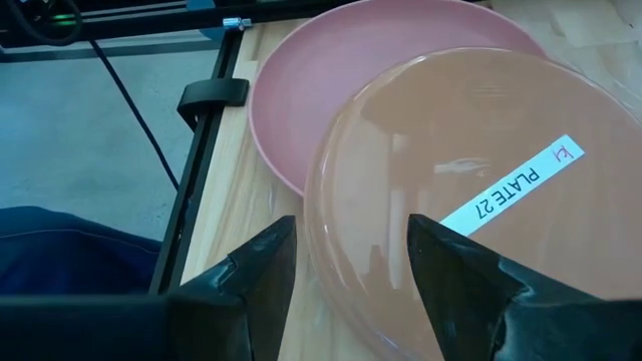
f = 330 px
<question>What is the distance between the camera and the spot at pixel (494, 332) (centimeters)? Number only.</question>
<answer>6.2</answer>
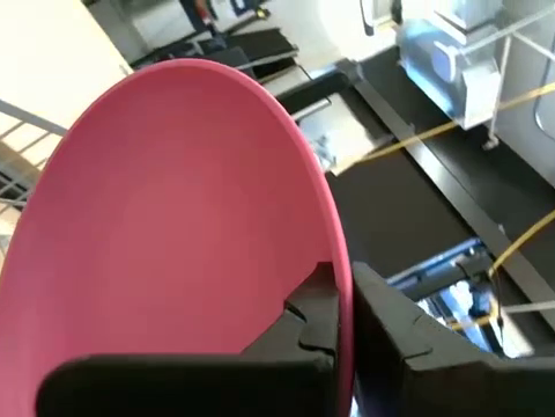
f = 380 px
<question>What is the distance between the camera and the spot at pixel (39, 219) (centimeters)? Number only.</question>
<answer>17.8</answer>
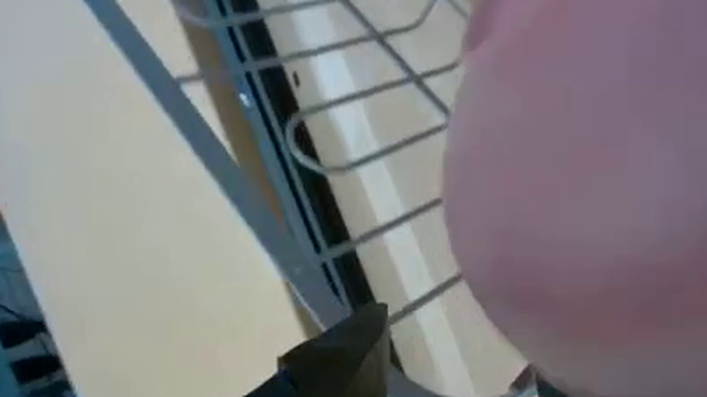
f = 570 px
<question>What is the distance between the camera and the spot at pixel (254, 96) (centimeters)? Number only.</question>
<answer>38.1</answer>
